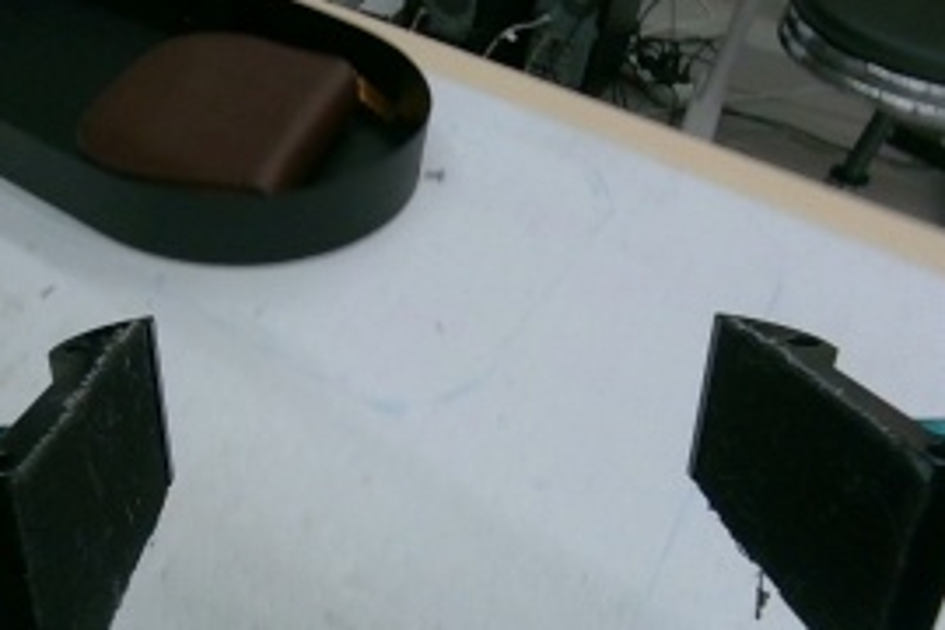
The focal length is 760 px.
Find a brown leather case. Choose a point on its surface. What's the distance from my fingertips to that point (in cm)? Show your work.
Where the fingertips would meet: at (430, 449), depth ≈ 11.2 cm
Brown leather case: at (225, 113), depth ≈ 28.3 cm
Ahead = object depth − fingertip depth = 28.3 − 11.2 = 17.1 cm
Right of the fingertips ≈ -6.3 cm
Down from the fingertips ≈ -11.5 cm
Straight-line distance = √(ahead² + right² + down²) = √(17.1² + (-6.3)² + (-11.5)²) = 21.5 cm
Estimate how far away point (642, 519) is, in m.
0.213
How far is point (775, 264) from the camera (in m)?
0.298
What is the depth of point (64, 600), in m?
0.081
